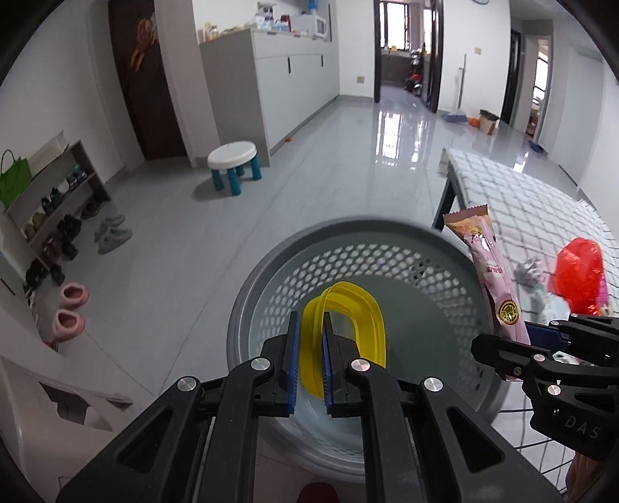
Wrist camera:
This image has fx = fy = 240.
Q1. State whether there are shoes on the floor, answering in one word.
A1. Yes

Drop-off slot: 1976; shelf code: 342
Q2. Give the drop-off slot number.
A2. 1976

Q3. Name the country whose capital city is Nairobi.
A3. Kenya

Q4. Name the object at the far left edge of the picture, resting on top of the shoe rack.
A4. A green bag

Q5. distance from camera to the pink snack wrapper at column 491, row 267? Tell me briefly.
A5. About 11.6 centimeters from the camera.

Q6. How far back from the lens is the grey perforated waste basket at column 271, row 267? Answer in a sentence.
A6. That's 23.7 centimeters.

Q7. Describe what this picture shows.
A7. A gripper holds a yellow ring-shaped object over a grey perforated basket in a tiled room with shoes, a small stool and a table covered in a checked cloth.

